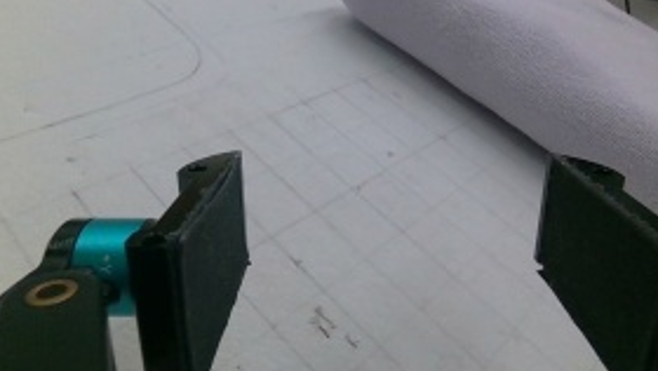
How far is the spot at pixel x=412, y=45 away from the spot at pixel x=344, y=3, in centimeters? 4.6 cm
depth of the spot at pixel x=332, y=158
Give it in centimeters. 19.6 cm
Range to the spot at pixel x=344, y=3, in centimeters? 26.7 cm
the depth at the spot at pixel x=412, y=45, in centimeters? 25.1 cm
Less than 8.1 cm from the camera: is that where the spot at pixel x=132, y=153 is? Nope
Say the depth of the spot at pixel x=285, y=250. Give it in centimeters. 16.1 cm
